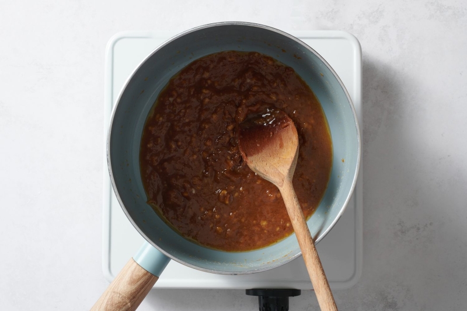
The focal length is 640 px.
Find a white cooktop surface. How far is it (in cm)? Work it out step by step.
Pixel: (284, 276)
Edges: (105, 108), (361, 251)
Size in the image = √((361 − 105)² + (251 − 108)²) = 293 px
Actual size ≈ 26.4 cm
Distance = focal length × actual size ÷ size in the image = 640 × 26.4 ÷ 293 = 57.7 cm
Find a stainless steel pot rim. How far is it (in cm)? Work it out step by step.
Pixel: (250, 25)
Edges: (155, 247), (306, 44)
Size in the image = √((306 − 155)² + (247 − 44)²) = 253 px
Actual size ≈ 19.9 cm
Distance = focal length × actual size ÷ size in the image = 640 × 19.9 ÷ 253 = 50.3 cm
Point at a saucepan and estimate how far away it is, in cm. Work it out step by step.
Pixel: (131, 141)
Edges: (94, 307), (306, 45)
Size in the image = √((306 − 94)² + (307 − 45)²) = 337 px
Actual size ≈ 28.5 cm
Distance = focal length × actual size ÷ size in the image = 640 × 28.5 ÷ 337 = 54.1 cm
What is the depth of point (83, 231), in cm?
61.2
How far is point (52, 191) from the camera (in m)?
0.613
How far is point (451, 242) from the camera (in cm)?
61.7
